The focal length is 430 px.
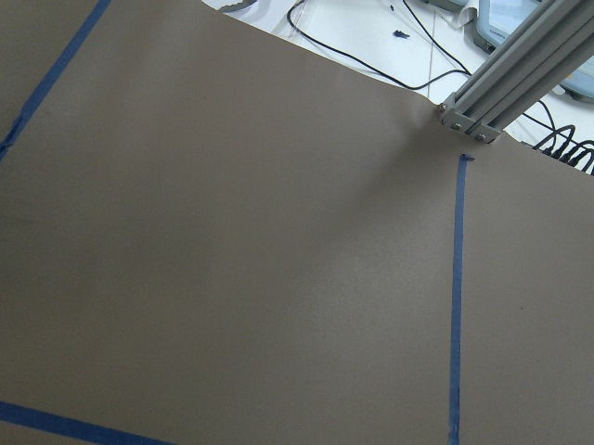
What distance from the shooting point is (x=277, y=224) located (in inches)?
14.57

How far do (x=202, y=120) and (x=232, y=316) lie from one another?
0.181 m

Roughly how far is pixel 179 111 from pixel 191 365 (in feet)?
0.722

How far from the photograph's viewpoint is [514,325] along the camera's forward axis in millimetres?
404

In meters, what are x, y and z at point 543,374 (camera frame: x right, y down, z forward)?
(0.223, 0.136, 0.391)

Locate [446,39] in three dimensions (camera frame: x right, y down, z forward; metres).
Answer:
(0.258, -0.321, 0.744)

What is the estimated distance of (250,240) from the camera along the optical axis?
14.02 inches

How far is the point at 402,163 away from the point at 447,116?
8.6 cm

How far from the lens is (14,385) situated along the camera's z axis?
0.265m

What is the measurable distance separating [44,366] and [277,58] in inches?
13.74

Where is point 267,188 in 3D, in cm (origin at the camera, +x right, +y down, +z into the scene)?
(-2.6, -3.2, 38.3)

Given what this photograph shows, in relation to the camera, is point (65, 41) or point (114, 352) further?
point (65, 41)

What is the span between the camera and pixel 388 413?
33.0 cm

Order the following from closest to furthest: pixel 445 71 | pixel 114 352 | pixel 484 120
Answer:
pixel 114 352 → pixel 484 120 → pixel 445 71

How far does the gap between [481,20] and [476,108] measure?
400 millimetres

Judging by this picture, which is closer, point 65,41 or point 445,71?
point 65,41

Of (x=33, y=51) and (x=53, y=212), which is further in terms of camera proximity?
(x=33, y=51)

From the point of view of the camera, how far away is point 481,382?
36.7 cm

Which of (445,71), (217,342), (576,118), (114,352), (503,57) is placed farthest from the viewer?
(576,118)

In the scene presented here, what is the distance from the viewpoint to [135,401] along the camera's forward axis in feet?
0.924

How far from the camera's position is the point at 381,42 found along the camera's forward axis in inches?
27.05

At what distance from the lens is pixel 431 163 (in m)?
0.458

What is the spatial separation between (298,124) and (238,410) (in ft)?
0.861
